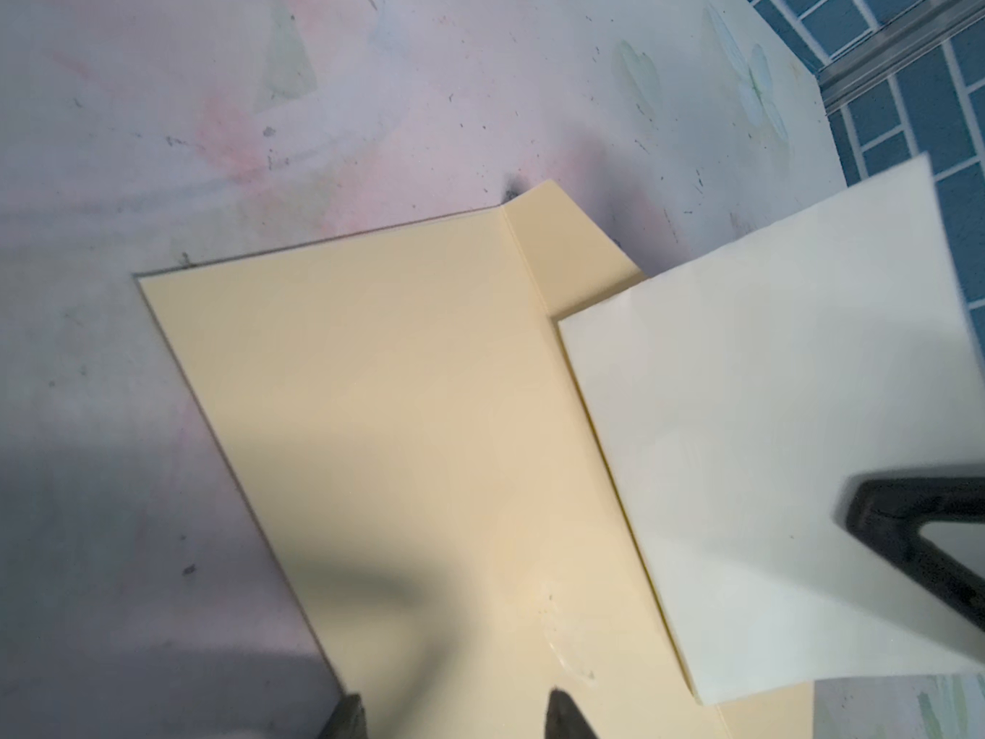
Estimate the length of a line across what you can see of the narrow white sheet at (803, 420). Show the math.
Real span ≈ 12.9 cm
Endpoints: (741, 239), (892, 674)
Span in the image = sqrt((892 - 741)^2 + (674 - 239)^2) = 460 px
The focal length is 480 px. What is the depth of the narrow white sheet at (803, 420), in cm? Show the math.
Distance = focal length * real span / span in the image = 480 * 12.9 / 460 = 13.5 cm
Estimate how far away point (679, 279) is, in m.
0.146
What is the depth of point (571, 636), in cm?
13.8
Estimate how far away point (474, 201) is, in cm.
15.2
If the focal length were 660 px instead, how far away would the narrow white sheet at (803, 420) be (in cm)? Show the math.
Distance = focal length * real span / span in the image = 660 * 12.9 / 460 = 18.5 cm
